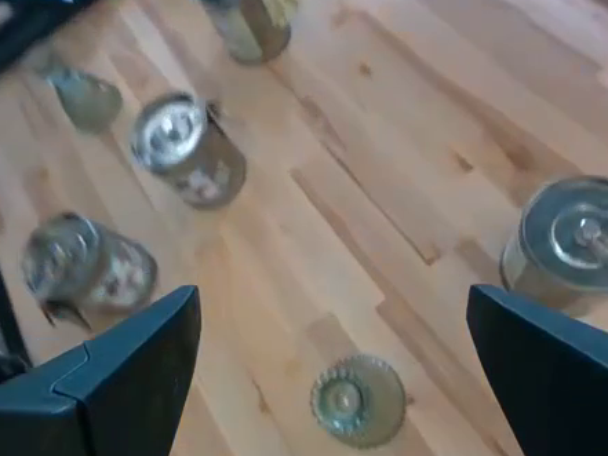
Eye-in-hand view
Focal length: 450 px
- From fingertips to the jar @ 582,243, what's the distance?
- 225 millimetres
- Gripper vs the green holder @ 356,398 in the camera picture: move up or move down to point straight at it?
- down
- left/right distance from the fingertips to the green holder @ 356,398
- 22 millimetres to the right
